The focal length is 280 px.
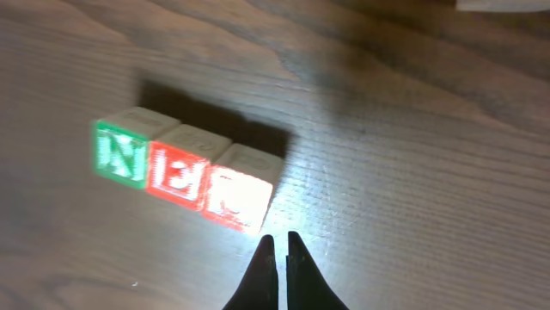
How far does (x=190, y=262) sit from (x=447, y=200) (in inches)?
6.40

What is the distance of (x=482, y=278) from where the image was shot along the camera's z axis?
0.15 meters

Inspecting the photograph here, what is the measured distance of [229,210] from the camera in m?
0.13

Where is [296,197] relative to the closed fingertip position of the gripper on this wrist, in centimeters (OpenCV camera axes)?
(1.4, -1.0, 6.1)

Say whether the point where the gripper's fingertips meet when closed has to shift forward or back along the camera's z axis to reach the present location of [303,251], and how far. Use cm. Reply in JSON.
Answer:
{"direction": "back", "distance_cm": 1.7}

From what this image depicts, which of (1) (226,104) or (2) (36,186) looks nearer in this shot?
(1) (226,104)

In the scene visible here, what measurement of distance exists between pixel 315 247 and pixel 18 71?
20.8cm

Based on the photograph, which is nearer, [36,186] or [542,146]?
[542,146]

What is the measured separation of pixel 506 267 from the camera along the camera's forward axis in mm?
144

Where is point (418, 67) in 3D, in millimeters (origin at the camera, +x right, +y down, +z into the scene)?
(64, -37, 120)

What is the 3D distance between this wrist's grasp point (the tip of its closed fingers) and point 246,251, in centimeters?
9.0

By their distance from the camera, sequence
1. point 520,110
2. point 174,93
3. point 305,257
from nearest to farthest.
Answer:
point 305,257 → point 520,110 → point 174,93

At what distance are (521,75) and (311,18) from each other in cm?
9.0

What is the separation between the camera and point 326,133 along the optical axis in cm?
14.0

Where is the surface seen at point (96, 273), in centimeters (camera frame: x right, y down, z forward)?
(-14.0, 9.5, 22.0)

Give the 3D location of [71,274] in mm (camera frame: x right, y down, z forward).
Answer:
(-165, 99, 227)

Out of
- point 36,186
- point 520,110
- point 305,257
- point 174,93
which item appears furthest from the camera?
point 36,186

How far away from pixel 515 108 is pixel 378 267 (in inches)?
4.11

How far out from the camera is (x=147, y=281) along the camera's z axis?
0.688 ft

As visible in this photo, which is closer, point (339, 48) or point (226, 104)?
point (339, 48)

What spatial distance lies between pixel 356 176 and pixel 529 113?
77 mm

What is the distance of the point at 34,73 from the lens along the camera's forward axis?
0.17m

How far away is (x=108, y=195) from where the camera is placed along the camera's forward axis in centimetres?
18.7

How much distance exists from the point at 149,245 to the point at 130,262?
0.03 m

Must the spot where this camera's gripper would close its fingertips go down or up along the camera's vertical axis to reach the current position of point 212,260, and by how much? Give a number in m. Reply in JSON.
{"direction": "down", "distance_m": 0.037}

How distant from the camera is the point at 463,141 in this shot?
12.7 centimetres

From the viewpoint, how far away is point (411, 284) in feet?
0.53
